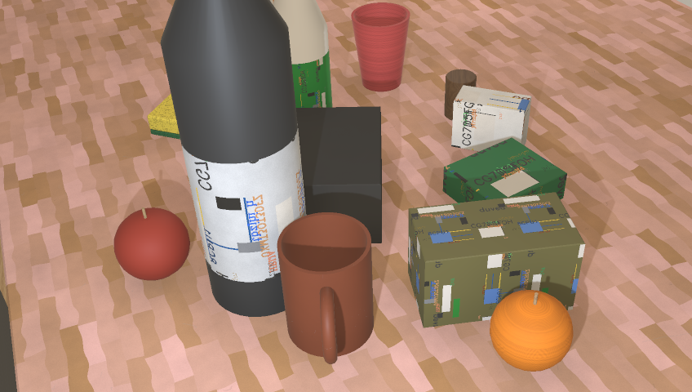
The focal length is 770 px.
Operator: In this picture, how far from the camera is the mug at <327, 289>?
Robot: about 54.7 cm
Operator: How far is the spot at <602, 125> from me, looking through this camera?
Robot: about 84.1 cm
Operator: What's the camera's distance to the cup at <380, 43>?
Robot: about 87.3 cm
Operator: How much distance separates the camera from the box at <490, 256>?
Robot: about 57.8 cm
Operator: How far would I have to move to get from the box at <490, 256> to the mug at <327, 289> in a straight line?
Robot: about 12.8 cm
